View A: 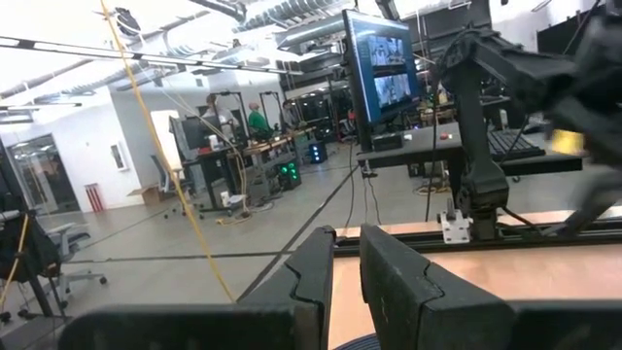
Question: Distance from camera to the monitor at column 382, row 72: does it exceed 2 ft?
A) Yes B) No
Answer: A

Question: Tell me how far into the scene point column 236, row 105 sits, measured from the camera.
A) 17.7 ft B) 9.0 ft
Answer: A

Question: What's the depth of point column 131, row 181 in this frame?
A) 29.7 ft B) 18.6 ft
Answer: B

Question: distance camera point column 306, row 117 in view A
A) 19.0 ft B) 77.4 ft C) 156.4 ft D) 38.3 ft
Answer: A

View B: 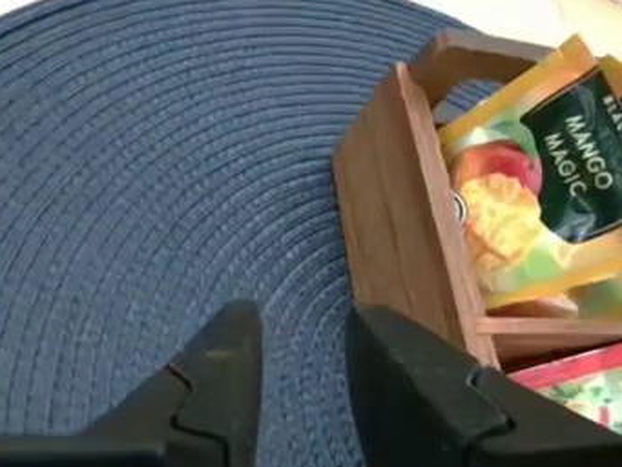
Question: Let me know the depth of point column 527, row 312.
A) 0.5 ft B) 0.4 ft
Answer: A

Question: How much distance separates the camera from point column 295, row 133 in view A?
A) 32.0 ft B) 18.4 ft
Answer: B

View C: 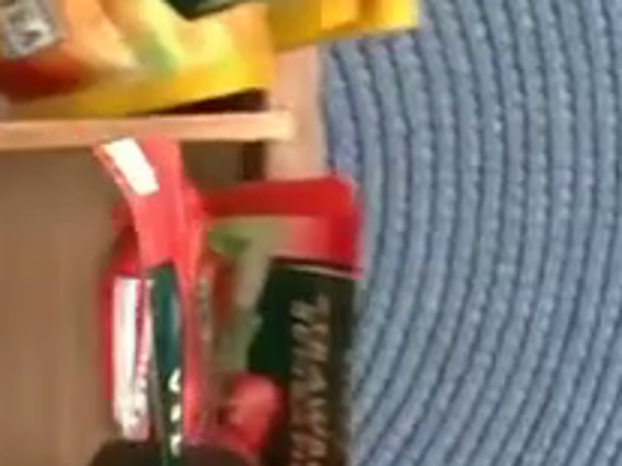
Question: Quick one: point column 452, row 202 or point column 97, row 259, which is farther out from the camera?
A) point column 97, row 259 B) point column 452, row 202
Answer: B

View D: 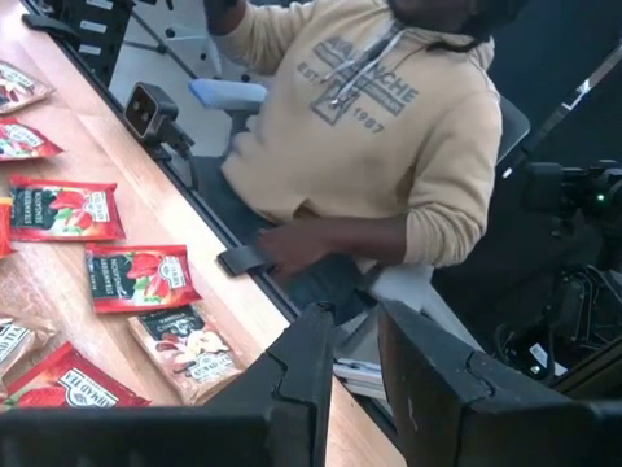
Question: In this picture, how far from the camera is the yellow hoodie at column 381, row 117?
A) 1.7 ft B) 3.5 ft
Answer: A

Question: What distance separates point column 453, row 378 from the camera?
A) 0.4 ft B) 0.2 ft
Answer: B

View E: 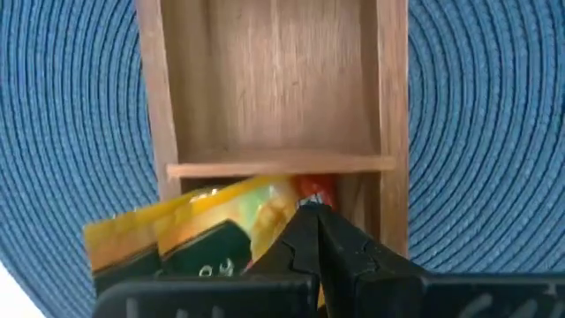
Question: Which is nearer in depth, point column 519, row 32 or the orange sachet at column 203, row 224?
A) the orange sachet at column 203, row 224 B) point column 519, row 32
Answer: A

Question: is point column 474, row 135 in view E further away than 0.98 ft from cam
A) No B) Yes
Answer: A

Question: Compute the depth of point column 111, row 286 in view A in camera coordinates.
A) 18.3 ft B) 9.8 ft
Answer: B

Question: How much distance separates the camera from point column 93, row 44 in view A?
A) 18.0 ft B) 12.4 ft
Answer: B

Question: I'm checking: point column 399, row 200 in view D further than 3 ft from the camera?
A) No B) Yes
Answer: A

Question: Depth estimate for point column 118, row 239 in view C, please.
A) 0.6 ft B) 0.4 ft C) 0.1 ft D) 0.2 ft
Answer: A

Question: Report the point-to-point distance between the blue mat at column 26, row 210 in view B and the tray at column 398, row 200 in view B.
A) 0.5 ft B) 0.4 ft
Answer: B

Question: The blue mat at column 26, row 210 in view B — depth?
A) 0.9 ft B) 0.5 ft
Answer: B

